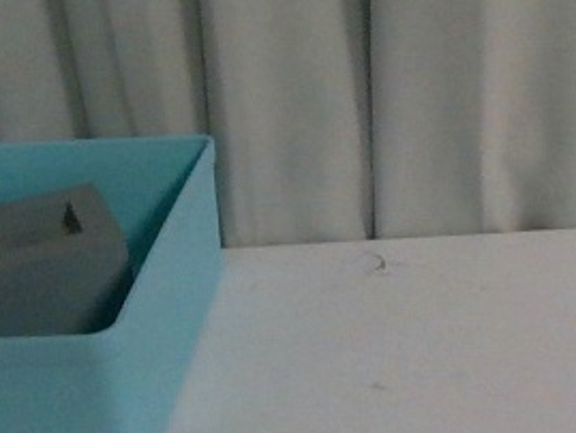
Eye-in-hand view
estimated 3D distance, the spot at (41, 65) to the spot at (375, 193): 0.25 m
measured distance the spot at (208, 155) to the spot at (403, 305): 0.17 m
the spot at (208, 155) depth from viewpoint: 0.60 m
